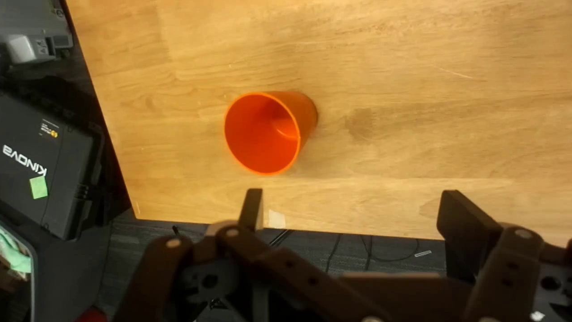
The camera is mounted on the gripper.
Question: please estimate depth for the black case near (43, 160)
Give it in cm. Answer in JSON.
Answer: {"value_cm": 122.8}

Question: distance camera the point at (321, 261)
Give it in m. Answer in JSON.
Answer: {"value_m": 1.319}

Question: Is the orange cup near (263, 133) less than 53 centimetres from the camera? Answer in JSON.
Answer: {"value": true}

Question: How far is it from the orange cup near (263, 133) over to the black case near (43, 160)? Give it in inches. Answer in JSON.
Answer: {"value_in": 48.3}

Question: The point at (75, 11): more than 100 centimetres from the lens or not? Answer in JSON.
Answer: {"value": false}

